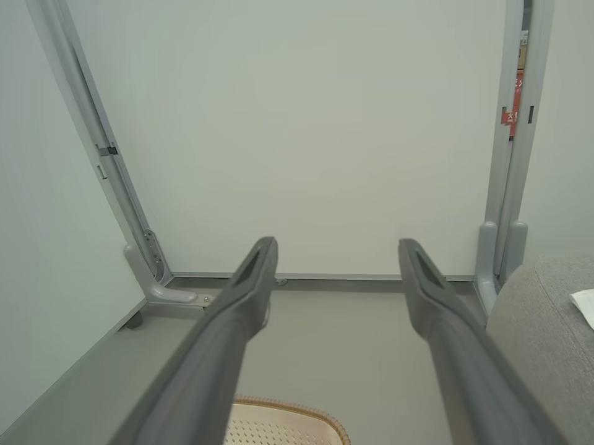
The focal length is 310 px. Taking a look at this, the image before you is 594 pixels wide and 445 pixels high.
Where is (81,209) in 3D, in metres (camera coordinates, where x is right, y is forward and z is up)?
(-0.496, 0.740, 0.031)

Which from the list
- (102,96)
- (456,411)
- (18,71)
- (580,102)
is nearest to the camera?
(456,411)

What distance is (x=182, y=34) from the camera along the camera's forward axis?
2.268ft

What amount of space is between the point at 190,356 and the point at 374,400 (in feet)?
2.09

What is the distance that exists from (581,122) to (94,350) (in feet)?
3.92

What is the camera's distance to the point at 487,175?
640 millimetres

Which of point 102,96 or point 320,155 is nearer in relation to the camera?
point 320,155

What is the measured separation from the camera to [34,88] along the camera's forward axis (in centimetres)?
64.2

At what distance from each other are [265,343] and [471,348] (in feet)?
2.55

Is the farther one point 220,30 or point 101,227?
point 101,227

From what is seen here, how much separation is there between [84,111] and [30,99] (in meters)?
0.14

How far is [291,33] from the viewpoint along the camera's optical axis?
0.63 m

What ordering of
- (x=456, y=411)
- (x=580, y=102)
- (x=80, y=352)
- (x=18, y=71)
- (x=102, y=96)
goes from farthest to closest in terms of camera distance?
(x=102, y=96)
(x=80, y=352)
(x=18, y=71)
(x=580, y=102)
(x=456, y=411)

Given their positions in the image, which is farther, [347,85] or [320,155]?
[320,155]

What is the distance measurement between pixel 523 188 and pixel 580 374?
0.50m

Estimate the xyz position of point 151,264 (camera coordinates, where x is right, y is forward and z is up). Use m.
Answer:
(-0.442, 0.971, -0.130)

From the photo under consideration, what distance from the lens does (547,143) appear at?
57.8 cm

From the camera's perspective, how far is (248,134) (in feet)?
2.47

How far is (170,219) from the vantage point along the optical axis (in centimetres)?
93.9

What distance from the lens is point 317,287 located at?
953 mm

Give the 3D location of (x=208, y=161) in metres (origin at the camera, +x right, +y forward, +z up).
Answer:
(-0.228, 0.817, 0.159)

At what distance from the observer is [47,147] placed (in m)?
0.67

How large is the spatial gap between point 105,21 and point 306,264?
769 millimetres
